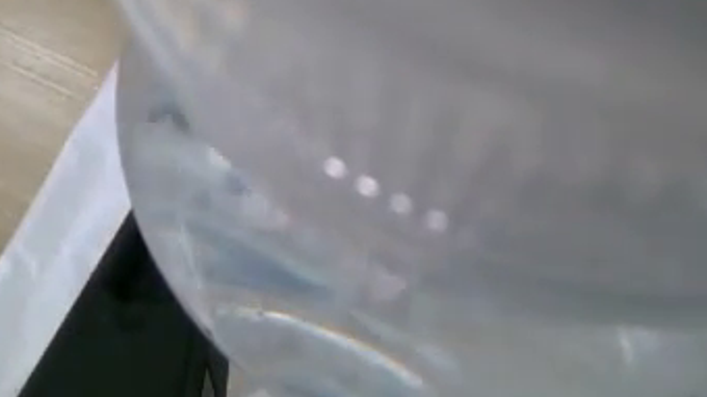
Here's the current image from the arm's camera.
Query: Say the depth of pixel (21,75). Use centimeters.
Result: Roughly 41 centimeters from the viewpoint.
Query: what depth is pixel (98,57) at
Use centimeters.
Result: That's 41 centimeters.
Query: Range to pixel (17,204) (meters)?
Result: 0.38 meters from the camera.
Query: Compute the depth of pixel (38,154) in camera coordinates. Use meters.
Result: That's 0.39 meters.
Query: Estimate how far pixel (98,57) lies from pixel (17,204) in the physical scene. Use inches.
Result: Around 4 inches, point to point.
